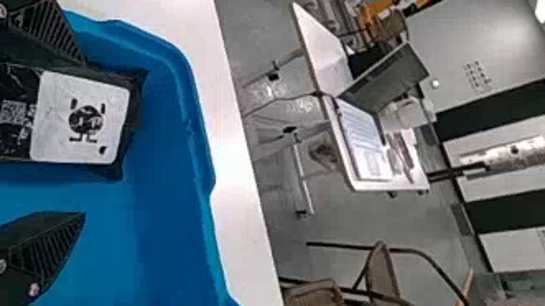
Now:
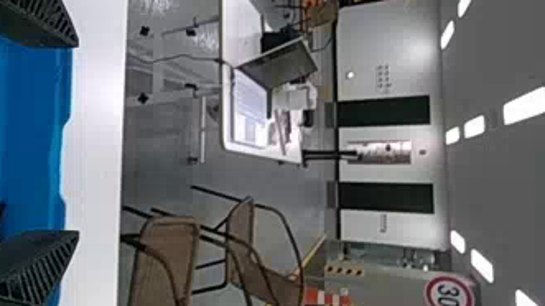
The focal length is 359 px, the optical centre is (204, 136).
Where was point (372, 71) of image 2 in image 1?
[461, 72]
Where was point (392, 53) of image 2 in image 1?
[479, 47]
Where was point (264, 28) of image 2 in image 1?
[347, 52]
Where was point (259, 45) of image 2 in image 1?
[348, 69]
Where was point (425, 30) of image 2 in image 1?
[511, 11]
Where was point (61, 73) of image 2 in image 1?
[192, 126]
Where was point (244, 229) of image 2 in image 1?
[386, 282]
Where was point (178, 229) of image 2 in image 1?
[318, 298]
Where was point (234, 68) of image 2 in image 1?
[335, 97]
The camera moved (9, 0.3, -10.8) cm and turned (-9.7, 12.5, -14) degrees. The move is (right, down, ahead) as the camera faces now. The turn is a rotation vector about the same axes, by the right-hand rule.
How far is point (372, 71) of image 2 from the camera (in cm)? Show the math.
Same point in image 1: (461, 72)
Lens distortion: small
Without the rotation = (461, 72) rotated by (9.7, -12.5, 14) degrees = (377, 70)
Shift in x = 377 - 372 = 5 px, too small to triangulate
Depth by eye: about 739.7 cm
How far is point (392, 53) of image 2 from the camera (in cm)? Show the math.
Same point in image 1: (479, 47)
Lens distortion: small
Without the rotation = (479, 47) rotated by (9.7, -12.5, 14) degrees = (397, 52)
Shift in x = 397 - 392 = 5 px, too small to triangulate
Depth by eye: about 717.0 cm
